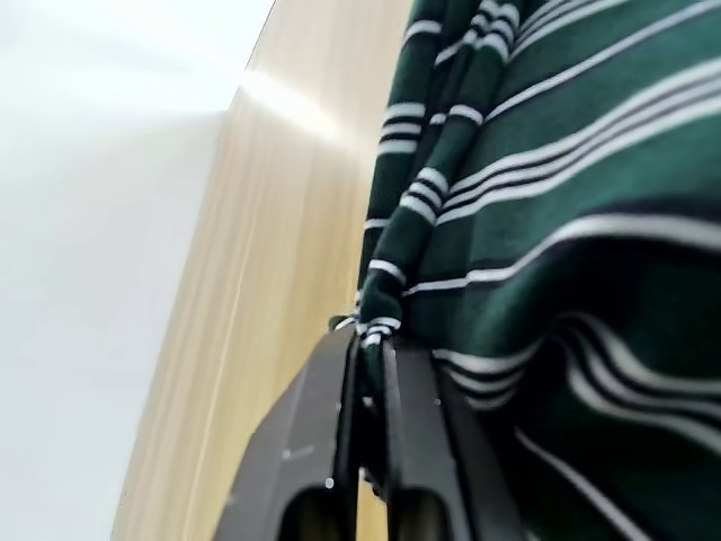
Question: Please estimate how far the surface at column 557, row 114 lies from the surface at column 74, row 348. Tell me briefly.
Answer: Somewhere around 0.702 m.

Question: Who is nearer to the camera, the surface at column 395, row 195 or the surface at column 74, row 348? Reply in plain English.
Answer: The surface at column 395, row 195, by the look of it.

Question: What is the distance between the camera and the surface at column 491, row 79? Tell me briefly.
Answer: Around 0.095 m.

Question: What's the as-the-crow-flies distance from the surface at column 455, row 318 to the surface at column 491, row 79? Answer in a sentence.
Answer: They're about 0.068 m apart.

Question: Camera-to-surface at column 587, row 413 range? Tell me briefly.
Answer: Around 0.061 m.

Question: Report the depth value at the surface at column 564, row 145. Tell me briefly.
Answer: Looks like 0.073 m.

